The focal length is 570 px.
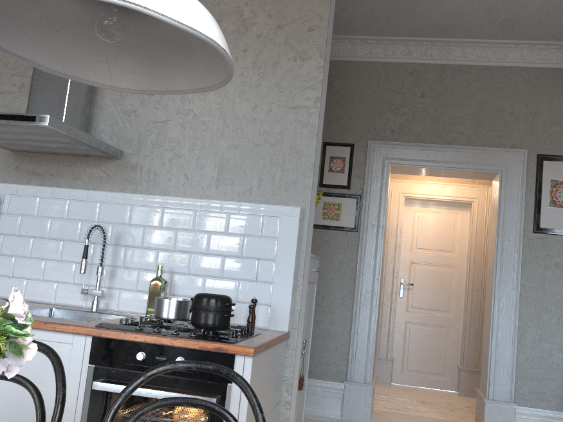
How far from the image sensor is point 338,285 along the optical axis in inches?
195

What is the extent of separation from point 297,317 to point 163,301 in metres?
0.73

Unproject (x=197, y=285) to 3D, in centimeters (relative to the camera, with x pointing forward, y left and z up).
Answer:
(310, 45, -40)

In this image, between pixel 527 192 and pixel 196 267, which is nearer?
pixel 196 267

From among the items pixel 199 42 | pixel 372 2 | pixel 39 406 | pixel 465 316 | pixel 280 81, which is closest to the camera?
pixel 199 42

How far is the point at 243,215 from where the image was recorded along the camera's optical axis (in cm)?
311

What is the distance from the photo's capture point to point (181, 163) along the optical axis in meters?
3.26

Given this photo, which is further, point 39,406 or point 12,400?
point 12,400

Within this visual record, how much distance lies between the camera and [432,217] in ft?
22.3

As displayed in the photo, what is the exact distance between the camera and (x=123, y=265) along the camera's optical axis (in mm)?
3205

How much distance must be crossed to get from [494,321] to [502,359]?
0.31m

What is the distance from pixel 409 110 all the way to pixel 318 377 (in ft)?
8.09

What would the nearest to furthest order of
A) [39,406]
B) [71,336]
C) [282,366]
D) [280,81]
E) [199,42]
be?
[199,42]
[39,406]
[71,336]
[282,366]
[280,81]

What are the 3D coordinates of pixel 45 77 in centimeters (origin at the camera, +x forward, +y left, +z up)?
(322, 131, 74)

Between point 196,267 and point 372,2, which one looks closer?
point 196,267

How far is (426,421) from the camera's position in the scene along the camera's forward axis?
4877 mm

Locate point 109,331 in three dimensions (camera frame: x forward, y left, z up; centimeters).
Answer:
(239, 71, -50)

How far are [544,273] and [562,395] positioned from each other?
978 mm

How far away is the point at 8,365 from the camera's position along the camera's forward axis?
1.10 m

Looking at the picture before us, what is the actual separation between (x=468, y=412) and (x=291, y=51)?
4.06 meters

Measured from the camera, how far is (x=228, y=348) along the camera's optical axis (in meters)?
2.28

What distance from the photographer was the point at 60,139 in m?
2.94

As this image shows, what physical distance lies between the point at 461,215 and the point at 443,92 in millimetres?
2189
